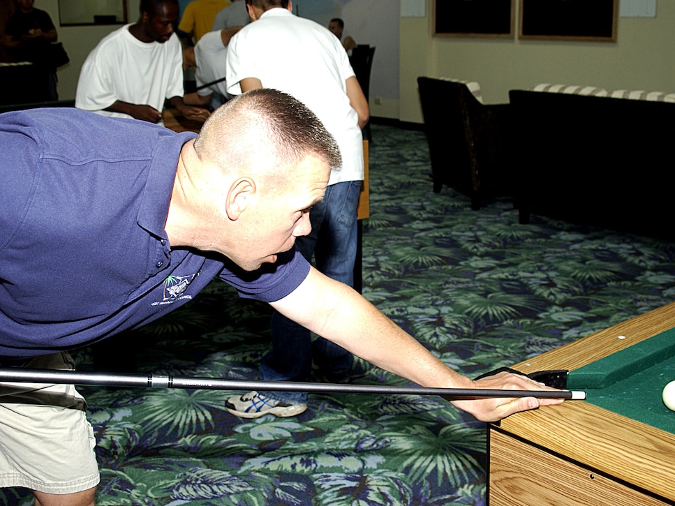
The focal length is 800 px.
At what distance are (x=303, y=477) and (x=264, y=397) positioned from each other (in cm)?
53

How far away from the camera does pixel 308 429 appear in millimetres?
2949

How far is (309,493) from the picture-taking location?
2.53 metres

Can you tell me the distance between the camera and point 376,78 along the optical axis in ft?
36.6

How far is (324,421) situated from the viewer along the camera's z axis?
3009mm

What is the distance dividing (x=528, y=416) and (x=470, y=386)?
174 mm

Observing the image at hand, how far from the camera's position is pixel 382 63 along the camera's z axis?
433 inches

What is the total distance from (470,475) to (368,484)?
0.34 meters

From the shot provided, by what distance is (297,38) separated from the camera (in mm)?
2950

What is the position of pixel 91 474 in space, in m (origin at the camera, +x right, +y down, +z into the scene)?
(-0.55, 0.50, 1.81)

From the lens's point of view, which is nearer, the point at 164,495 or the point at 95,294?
the point at 95,294

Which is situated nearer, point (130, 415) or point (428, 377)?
point (428, 377)

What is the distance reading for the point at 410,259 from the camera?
199 inches

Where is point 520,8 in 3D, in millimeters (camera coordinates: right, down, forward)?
(2032, -2715, 8867)

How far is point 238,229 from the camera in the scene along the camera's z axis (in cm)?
139

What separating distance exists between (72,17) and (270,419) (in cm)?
1001

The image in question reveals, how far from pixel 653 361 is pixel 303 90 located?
169cm

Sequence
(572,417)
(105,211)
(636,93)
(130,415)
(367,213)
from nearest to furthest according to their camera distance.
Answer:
1. (105,211)
2. (572,417)
3. (130,415)
4. (367,213)
5. (636,93)

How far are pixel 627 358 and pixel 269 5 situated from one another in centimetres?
203

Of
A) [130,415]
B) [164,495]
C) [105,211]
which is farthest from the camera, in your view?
[130,415]

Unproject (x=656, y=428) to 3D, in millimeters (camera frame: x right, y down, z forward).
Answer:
(581, 319, 1450)

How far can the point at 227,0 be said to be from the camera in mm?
8324

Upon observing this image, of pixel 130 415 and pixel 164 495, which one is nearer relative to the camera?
pixel 164 495
